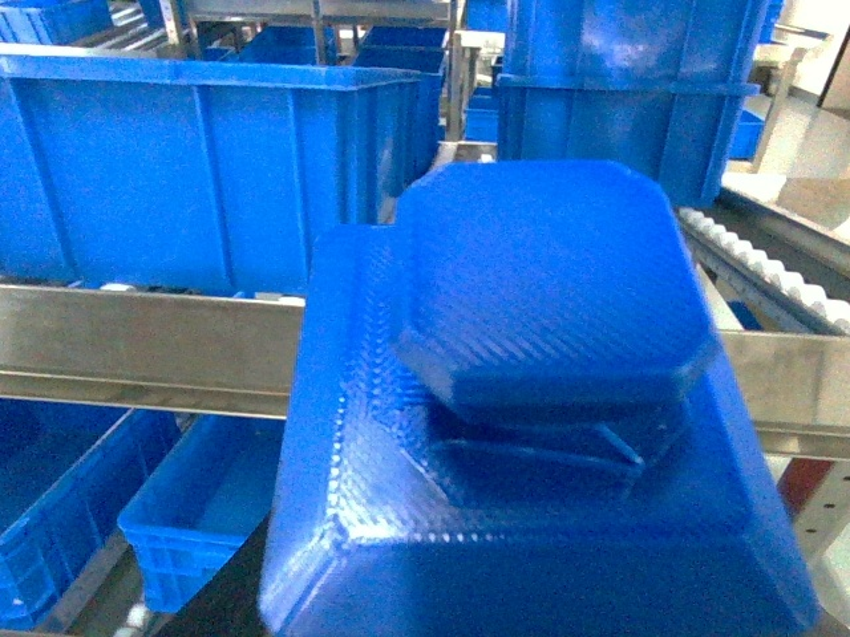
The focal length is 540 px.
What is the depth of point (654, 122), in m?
0.750
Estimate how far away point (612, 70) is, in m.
0.729
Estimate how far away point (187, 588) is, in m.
0.712
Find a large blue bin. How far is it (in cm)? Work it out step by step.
Position in the image: (692, 40)
Opposite edges: (506, 41), (756, 41)
Span in pixels = 756 − 506 = 250 px
Physical span ≈ 31.4 cm
Depth = focal length × physical span / span in pixels = 540 × 31.4 / 250 = 67.8 cm
